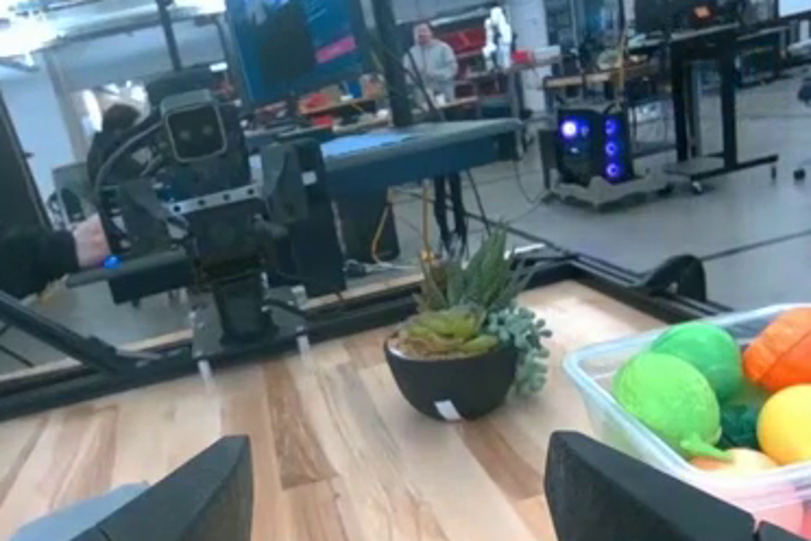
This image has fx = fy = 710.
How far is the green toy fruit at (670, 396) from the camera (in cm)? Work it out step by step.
True size ≈ 6.0 cm
Edges: (627, 362), (718, 435)
Size in pixels = √((718 − 627)² + (435 − 362)²) = 117 px
Depth = focal length × true size ÷ size in pixels = 710 × 6.0 ÷ 117 = 36.4 cm
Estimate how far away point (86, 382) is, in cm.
75.0
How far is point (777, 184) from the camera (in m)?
4.340
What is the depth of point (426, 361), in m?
0.503
